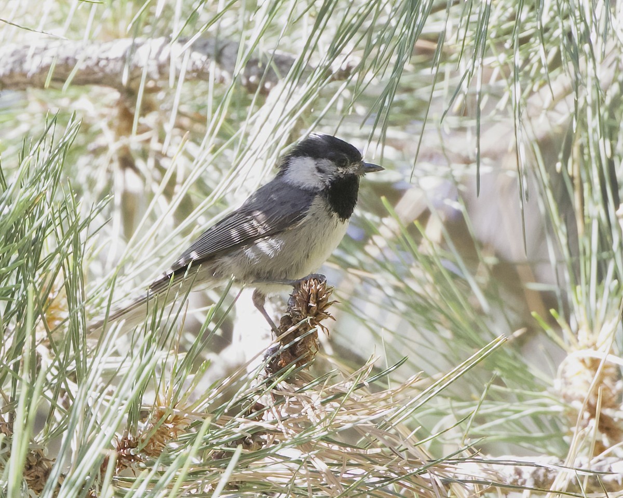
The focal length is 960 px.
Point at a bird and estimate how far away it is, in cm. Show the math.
Position in the image: (268, 230)
Opposite edges: (91, 330), (370, 163)
Size in pixels = sqrt((370 - 91)^2 + (330 - 163)^2) = 325 px
Real size ≈ 10.7 cm
Depth = focal length * real size / size in pixels = 960 * 10.7 / 325 = 31.6 cm
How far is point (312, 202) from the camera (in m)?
0.317
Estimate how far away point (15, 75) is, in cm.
30.2
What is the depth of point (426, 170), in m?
0.324
